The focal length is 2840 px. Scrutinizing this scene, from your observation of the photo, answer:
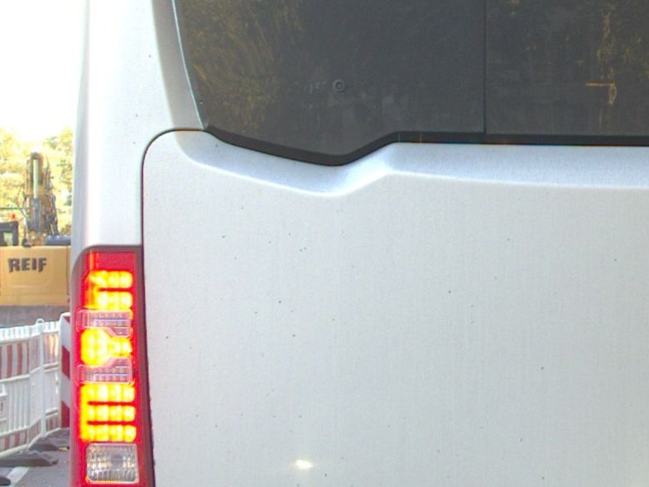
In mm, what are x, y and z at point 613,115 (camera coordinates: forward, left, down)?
(6077, -621, -274)

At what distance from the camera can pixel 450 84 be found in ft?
19.9

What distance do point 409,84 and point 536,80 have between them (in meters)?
0.27

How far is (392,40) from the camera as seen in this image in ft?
19.9

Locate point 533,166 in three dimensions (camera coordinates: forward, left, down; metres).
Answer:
(6.09, -0.45, -0.16)

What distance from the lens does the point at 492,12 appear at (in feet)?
19.8

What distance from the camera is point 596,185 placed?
6040 millimetres

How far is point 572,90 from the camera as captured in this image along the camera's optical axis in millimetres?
6009

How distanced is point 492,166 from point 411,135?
0.19 metres

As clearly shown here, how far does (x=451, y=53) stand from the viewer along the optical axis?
19.9 feet

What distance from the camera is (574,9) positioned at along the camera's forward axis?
607 centimetres

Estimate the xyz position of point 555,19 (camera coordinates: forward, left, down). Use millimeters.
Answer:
(6090, -497, -478)

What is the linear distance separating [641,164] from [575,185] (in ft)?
0.50

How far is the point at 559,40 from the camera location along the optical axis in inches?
241

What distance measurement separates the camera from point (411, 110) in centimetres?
606
